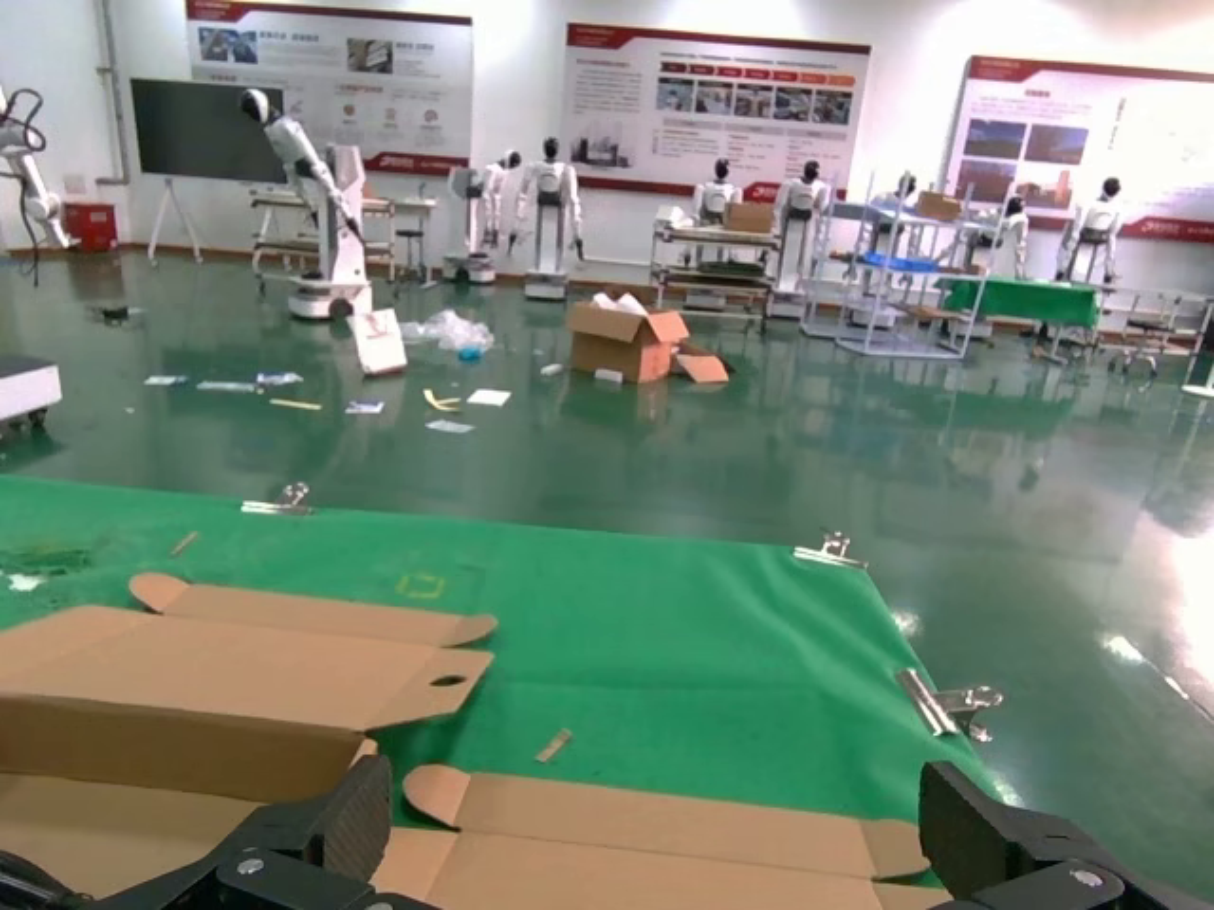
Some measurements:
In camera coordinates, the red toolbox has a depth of 638.2 cm.
